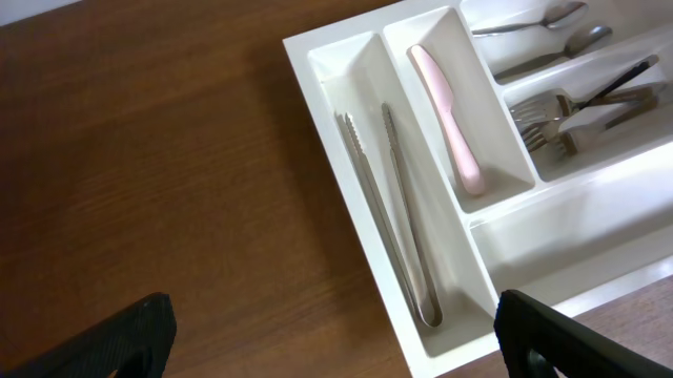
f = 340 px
fingertip-to-fork near x=548, y=106 lateral offset (centimeters; positive means right): 23
fingertip centering move for the spoon near x=585, y=37 (centimeters; positive means right and down): [28, -6]
offset from gripper axis to the pink knife near x=435, y=83 (centimeters; positive means right and down): [11, -1]
the pink knife near x=435, y=83 ahead of fingertips along the tool axis (centimeters): 31
fingers to the spoon near x=585, y=37 forward along the tool axis (centimeters): 35
